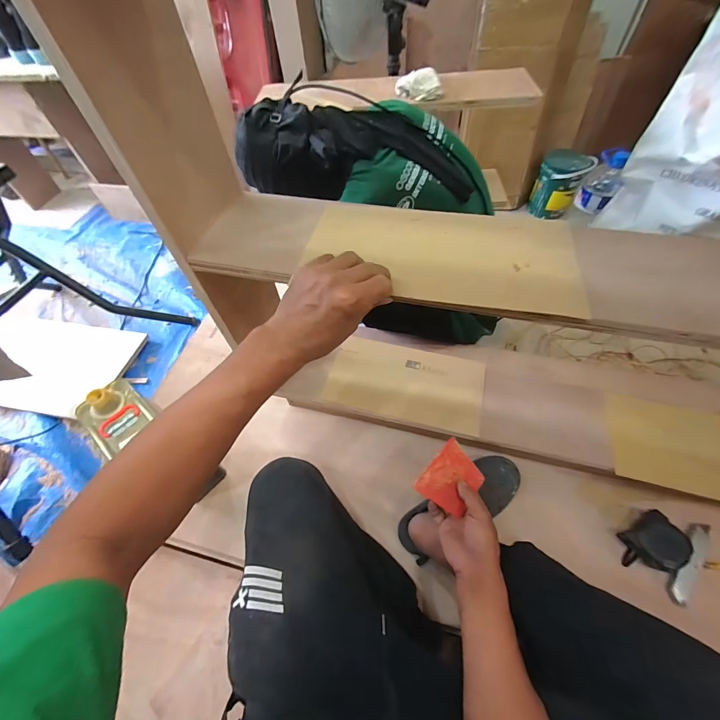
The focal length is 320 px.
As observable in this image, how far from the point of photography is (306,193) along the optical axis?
66.9cm

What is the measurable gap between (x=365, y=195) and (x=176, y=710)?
0.91 meters

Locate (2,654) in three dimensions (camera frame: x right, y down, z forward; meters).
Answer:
(-0.183, 0.151, 0.165)

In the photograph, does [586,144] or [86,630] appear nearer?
[86,630]

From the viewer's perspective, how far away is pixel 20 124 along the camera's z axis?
1.32m

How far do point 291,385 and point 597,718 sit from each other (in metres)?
0.64

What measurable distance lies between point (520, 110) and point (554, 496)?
1.33 meters

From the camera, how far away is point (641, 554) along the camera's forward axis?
1.873 ft

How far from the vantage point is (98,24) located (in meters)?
0.27

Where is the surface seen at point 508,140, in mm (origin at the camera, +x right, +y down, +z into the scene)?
(576, -855, 1257)

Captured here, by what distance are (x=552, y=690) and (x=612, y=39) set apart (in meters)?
2.12

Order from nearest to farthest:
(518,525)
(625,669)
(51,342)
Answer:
1. (625,669)
2. (518,525)
3. (51,342)

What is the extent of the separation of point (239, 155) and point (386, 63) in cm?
82.5

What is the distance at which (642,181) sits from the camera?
93.3 cm

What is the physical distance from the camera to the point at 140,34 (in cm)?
30.4

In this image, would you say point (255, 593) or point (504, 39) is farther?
point (504, 39)

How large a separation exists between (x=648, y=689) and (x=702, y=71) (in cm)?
120.4

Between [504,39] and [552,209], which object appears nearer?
[504,39]

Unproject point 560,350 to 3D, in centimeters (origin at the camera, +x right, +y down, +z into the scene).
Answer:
(64.5, -3.2, 104.0)

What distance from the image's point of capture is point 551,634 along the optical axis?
0.42m

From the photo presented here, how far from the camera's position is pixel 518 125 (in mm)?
1215

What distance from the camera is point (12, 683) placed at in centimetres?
15.6

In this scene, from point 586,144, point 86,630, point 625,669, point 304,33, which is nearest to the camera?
point 86,630
